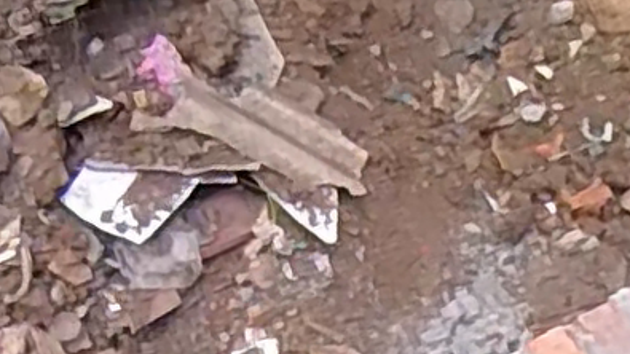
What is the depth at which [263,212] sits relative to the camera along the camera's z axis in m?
1.627

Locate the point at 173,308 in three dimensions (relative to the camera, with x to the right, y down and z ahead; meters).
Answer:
(-0.225, 0.209, 1.582)

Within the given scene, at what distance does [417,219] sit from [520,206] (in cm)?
20.1

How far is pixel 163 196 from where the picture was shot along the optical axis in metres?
1.594

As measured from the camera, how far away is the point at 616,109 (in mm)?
1797

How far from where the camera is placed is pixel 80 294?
155.4cm

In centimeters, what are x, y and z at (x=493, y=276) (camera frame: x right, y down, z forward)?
(30.4, 17.0, 172.4)

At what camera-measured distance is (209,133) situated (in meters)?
1.606

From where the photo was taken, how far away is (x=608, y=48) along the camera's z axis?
5.994 ft

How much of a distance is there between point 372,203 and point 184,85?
0.373m

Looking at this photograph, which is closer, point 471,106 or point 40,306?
point 40,306

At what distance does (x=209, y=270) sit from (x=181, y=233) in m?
0.078

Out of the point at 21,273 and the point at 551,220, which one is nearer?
the point at 21,273

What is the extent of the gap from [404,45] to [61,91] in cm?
66.4

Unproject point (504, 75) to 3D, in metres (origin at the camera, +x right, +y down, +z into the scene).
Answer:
(0.348, -0.186, 1.859)

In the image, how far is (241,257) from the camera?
5.329ft

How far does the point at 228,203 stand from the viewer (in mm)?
1620

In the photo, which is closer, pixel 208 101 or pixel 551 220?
pixel 208 101

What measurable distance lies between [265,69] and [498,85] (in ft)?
1.475

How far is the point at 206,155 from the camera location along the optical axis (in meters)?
1.599

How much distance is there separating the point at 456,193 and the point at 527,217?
128 mm
